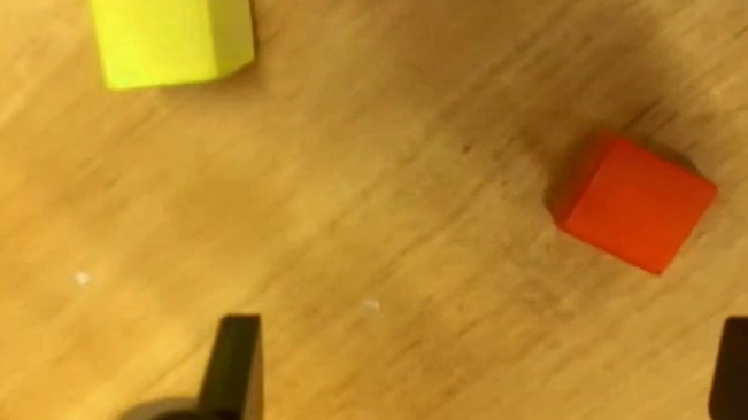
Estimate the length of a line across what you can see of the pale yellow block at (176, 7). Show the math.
Real size ~ 3.9 cm
Endpoints: (93, 17), (249, 0)
Size in the image = sqrt((249 - 93)**2 + (17 - 0)**2) = 157 px
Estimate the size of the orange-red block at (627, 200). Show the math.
Real size ~ 3.4 cm
Endpoints: (572, 174), (691, 231)
Size in the image = sqrt((691 - 572)**2 + (231 - 174)**2) = 132 px
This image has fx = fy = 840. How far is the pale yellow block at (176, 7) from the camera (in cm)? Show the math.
Depth = focal length * real size / size in the image = 840 * 3.9 / 157 = 20.9 cm
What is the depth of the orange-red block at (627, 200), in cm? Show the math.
Depth = focal length * real size / size in the image = 840 * 3.4 / 132 = 21.6 cm
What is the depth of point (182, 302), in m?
0.26
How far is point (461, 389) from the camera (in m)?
0.27
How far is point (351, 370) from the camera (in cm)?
26.5
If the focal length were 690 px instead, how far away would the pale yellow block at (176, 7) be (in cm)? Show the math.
Depth = focal length * real size / size in the image = 690 * 3.9 / 157 = 17.1 cm
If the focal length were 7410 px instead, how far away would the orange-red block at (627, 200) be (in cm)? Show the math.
Depth = focal length * real size / size in the image = 7410 * 3.4 / 132 = 190.9 cm
